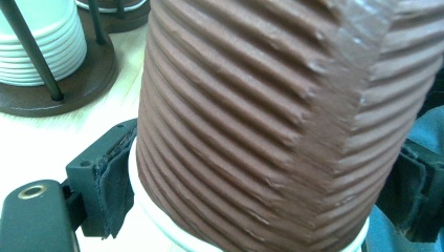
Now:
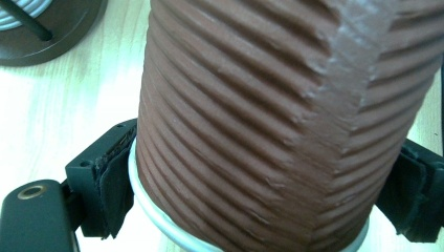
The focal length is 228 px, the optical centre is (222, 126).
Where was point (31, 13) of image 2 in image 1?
[56, 77]
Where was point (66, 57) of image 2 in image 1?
[66, 116]
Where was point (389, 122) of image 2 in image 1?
on the gripper
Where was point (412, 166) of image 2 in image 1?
on the gripper
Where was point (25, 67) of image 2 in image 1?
[25, 117]
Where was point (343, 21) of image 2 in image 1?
moved
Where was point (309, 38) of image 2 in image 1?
on the gripper
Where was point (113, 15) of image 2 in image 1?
[117, 91]
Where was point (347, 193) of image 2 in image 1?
on the gripper
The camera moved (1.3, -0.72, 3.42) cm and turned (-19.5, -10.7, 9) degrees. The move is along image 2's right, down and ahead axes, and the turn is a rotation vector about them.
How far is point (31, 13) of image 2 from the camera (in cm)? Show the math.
Match in image 1: (56, 77)
Lens distortion: small
Without the rotation = (56, 77) rotated by (19.5, 10.7, -9) degrees = (88, 23)
Parallax in x = 88 - 31 = 57 px
Pixels from centre = 88 - 222 = -134 px
Depth = (focal length * move right - pixels from centre * move ahead) / parallax = (228 * 1.3 - (-134) * 3.42) / 57 = (296.4 - (-458.28)) / 57 = 754.68 / 57 = 13.2 cm
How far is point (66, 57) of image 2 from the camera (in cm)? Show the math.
Match in image 1: (66, 116)
Lens distortion: small
Without the rotation = (66, 116) rotated by (19.5, 10.7, -9) degrees = (110, 60)
Parallax in x = 110 - 66 = 44 px
Pixels from centre = 110 - 222 = -112 px
Depth = (focal length * move right - pixels from centre * move ahead) / parallax = (228 * 1.3 - (-112) * 3.42) / 44 = (296.4 - (-383.04)) / 44 = 679.44 / 44 = 15.4 cm
